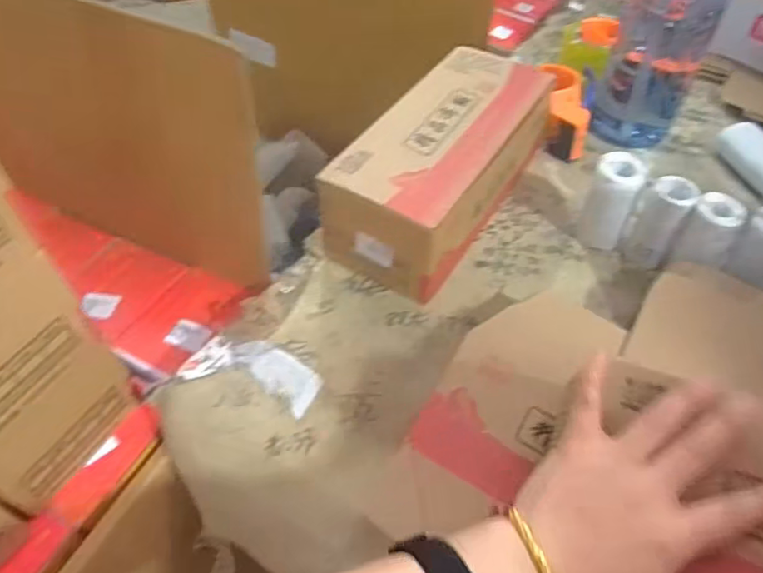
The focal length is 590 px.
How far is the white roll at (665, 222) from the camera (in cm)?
60.9
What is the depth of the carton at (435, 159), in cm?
65.6
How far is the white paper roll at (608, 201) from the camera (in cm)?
65.2
